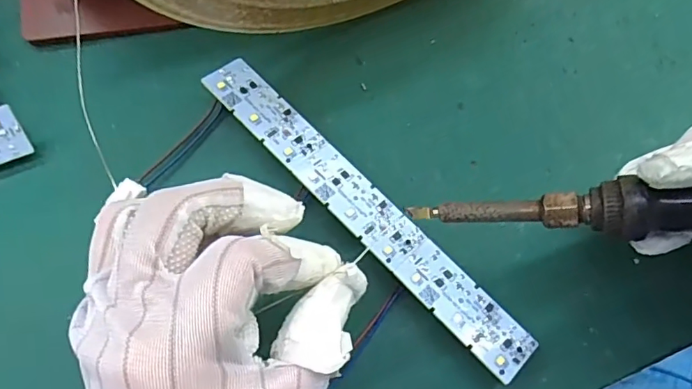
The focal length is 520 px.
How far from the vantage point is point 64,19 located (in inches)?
11.17

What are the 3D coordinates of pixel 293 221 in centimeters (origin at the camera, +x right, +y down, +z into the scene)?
(-1.8, 1.0, 18.6)

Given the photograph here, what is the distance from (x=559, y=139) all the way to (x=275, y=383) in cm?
17.7

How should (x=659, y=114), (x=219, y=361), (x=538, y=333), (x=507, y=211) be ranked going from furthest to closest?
(x=659, y=114) > (x=538, y=333) > (x=507, y=211) > (x=219, y=361)

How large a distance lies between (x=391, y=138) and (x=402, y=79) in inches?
1.34

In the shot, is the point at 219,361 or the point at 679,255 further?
the point at 679,255

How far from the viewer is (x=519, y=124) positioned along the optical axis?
255 mm

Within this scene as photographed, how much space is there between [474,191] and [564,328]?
73 millimetres

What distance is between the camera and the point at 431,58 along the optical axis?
27.0 cm

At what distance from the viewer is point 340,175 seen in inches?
9.49

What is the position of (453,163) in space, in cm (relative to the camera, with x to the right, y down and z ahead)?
(5.2, -1.5, 25.1)

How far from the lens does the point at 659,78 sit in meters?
0.260

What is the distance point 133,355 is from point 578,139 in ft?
0.701

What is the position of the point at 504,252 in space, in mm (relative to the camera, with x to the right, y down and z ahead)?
(73, 27, 237)

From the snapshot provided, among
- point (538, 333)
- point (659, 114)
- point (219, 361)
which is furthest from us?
point (659, 114)

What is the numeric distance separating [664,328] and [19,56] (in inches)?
13.48

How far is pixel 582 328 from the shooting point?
0.740 feet

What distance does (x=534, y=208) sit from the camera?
0.185 m

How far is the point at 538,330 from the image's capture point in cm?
22.7

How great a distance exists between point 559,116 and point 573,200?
0.091m

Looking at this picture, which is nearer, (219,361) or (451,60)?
(219,361)

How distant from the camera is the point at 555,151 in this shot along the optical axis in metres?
0.249
